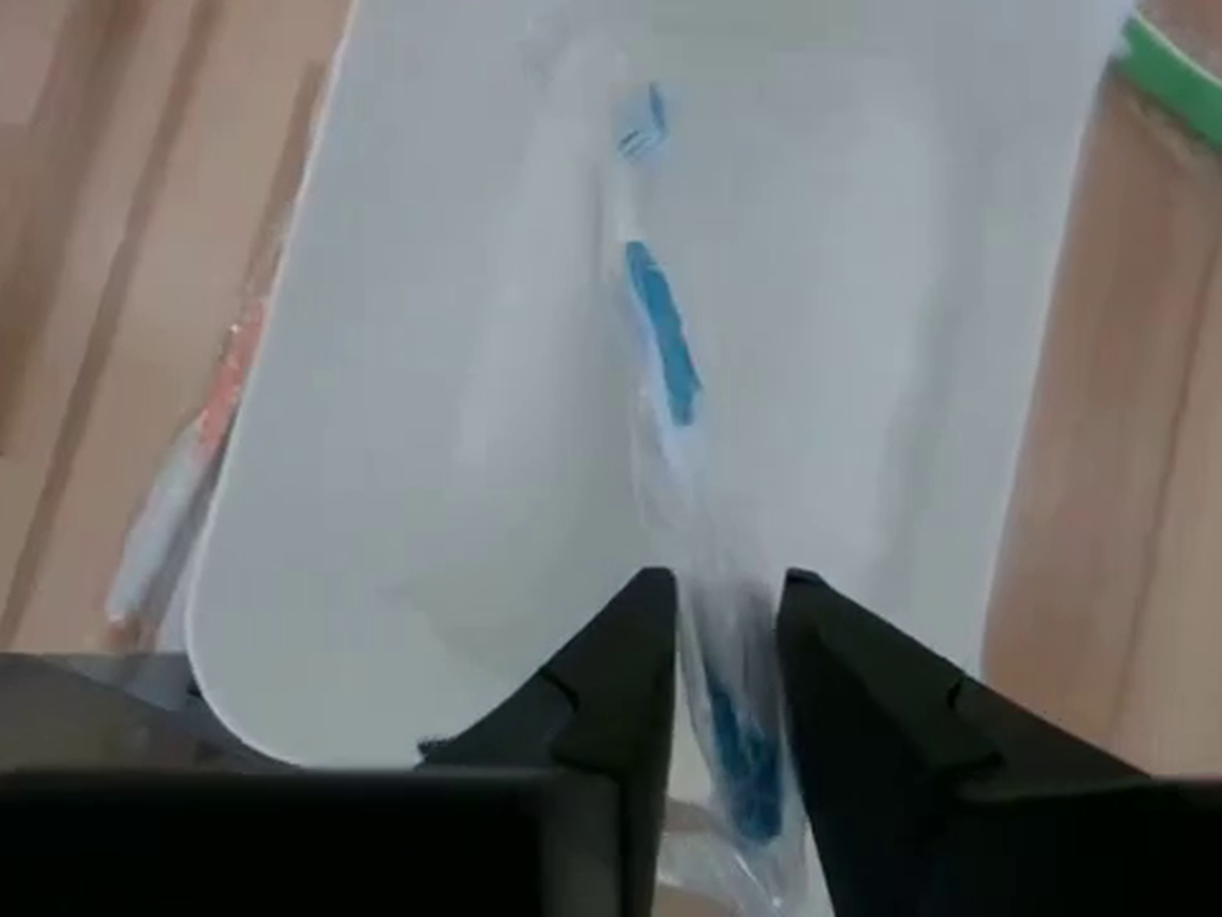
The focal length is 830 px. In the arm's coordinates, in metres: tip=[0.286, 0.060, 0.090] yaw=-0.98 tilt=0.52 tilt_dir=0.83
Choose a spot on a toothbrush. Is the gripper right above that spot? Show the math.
Toothbrush: at (1218, 110)
Where the gripper would land: (745, 592)
Gap right in the picture ≈ 0.118 m
Gap up in the picture ≈ 0.118 m
Picture right, in the arm's axes = (cos(yaw), sin(yaw)) = (cos(-0.98), sin(-0.98)) = (0.557, -0.830)
Picture up, in the arm's axes = (-sin(yaw), cos(yaw)) = (0.830, 0.557)
Move = gap right * picture right + gap up * picture up = 0.118 * (0.557, -0.830) + 0.118 * (0.830, 0.557) = (0.164, -0.032) m
New position = tip + move = (0.286, 0.060) + (0.164, -0.032) = (0.450, 0.028) m
Distance to move = sqrt(0.164^2 + (-0.032)^2) = 0.167 m
Lined up (within 0.02 m)? 0.167 >= 0.02, so no
